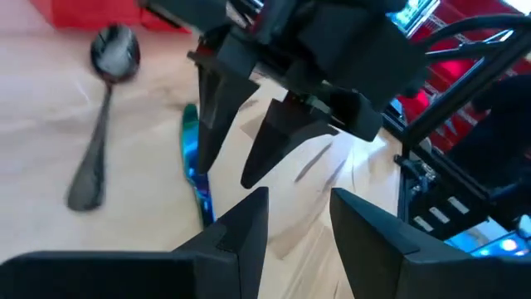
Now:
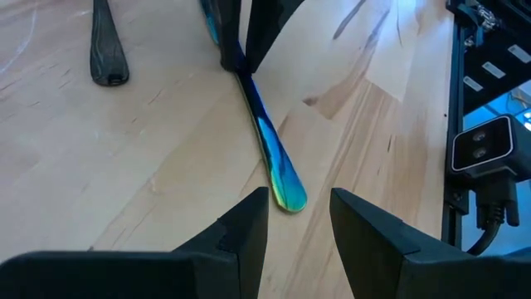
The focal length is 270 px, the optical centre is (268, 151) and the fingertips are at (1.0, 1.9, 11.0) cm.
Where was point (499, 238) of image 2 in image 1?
out of view
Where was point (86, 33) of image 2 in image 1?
[76, 161]
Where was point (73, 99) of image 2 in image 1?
[44, 220]
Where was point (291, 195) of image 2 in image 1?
out of view
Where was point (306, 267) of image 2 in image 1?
out of view
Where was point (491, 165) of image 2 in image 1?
out of view
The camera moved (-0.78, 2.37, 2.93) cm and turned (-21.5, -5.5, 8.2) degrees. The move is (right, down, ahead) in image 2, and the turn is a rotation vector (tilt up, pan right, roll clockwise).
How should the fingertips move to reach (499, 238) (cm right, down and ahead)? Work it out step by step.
Match in image 1: out of view, so can't triangulate
Estimated depth ≈ 18.7 cm
Right of the camera ≈ 16.3 cm
Down from the camera ≈ 6.1 cm
Offset = (right, down, depth) - fingertips = (16.3, 6.1, 18.7) - (1.0, 1.9, 11.0) = (15.3, 4.2, 7.7) cm
If I closed now, would that point be between the fingertips? no
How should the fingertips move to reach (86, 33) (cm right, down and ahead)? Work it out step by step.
Match in image 1: (76, 161)
Lens distortion: small
Corrected for the turn = (76, 161) rotated by (21.5, 5.5, -8.2) degrees = (102, 85)
Parallax in y = 85 - 33 = 52 px
Pixels from centre = 85 - 151 = -66 px
Depth = (focal length * move down - pixels from centre * move ahead) / parallax = (270 * 2.37 - (-66) * 2.93) / 52 = (639.9 - (-193.38)) / 52 = 833.28 / 52 = 16.0 cm
Right of the camera ≈ -10.9 cm
Down from the camera ≈ -7.1 cm
Offset = (right, down, depth) - fingertips = (-10.9, -7.1, 16.0) - (1.0, 1.9, 11.0) = (-11.9, -9.0, 5.0) cm
If I closed now, would that point be between the fingertips? no
